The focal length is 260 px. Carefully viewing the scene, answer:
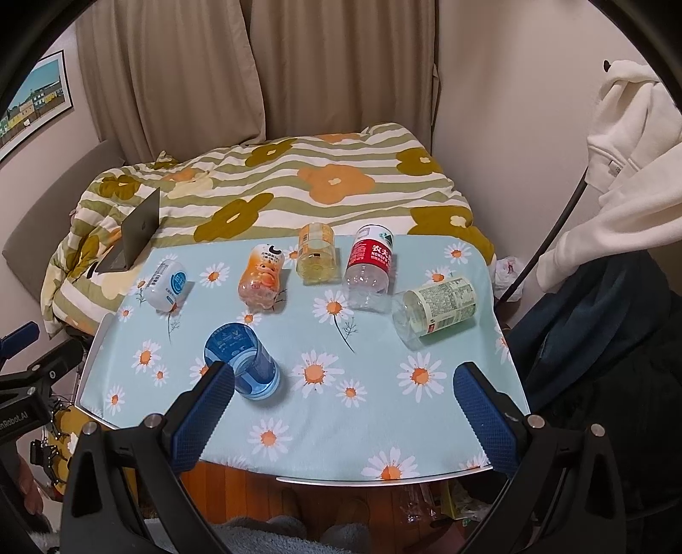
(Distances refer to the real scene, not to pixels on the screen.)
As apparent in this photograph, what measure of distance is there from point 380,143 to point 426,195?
22.74 inches

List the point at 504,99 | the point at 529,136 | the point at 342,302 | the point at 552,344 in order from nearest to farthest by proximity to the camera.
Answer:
the point at 552,344 → the point at 342,302 → the point at 529,136 → the point at 504,99

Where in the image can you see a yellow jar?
[316, 252]

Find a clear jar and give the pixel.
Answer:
[435, 309]

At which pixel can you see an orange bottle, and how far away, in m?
[262,277], 0.352 m

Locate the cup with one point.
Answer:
[241, 358]

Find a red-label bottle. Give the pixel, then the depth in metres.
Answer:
(371, 266), 0.352 metres

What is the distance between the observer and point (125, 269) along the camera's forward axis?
0.72 metres

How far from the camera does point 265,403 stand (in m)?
0.30

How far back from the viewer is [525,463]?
47mm

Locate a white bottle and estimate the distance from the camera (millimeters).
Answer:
(166, 284), 363 millimeters

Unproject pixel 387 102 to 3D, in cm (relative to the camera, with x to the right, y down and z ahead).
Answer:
(27.8, -114.1, 127.4)

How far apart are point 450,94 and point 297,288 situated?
1.28 meters

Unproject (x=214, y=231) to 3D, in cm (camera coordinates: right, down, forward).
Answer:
(-43.9, -20.5, 81.3)

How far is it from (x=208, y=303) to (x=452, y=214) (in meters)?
0.60

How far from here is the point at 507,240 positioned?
2.605ft

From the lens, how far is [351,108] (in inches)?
50.34

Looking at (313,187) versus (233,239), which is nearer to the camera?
(233,239)

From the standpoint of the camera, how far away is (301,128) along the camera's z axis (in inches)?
53.11

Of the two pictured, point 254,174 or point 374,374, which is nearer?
point 374,374

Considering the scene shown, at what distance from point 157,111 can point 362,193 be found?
4.884ft

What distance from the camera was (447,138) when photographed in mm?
1123

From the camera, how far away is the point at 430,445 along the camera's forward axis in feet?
0.84
